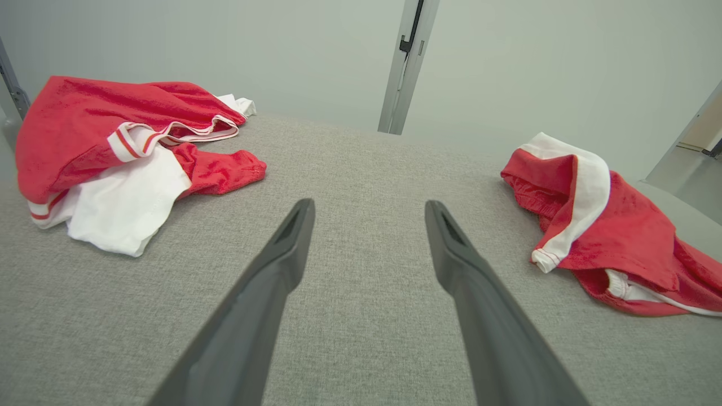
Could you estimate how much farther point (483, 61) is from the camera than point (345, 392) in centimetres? 56.0 cm
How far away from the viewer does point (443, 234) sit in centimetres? 8.6 cm
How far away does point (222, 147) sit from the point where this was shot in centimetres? 33.6 cm
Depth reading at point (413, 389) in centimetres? 16.6 cm
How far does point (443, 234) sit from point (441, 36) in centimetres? 75.0 cm
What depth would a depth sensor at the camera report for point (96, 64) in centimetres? 68.1 cm
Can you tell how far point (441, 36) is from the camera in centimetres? 68.7 cm
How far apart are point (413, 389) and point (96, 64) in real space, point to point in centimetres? 100.3 cm
